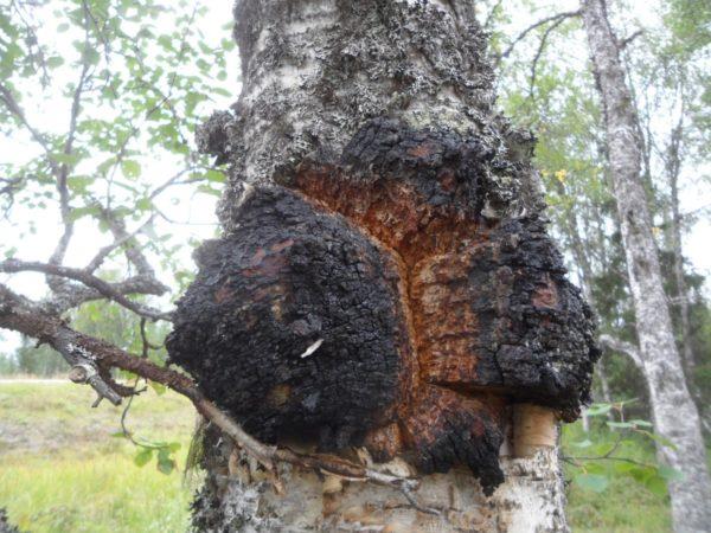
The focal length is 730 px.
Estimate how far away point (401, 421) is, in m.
0.584
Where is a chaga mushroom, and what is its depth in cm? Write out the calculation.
Pixel: (388, 304)
Endpoints: (178, 308), (580, 301)
Size in pixels = √((580 − 178)² + (308 − 301)²) = 402 px
True size ≈ 32.1 cm
Distance = focal length × true size ÷ size in pixels = 730 × 32.1 ÷ 402 = 58.3 cm
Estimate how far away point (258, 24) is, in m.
0.741
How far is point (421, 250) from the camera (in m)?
0.618
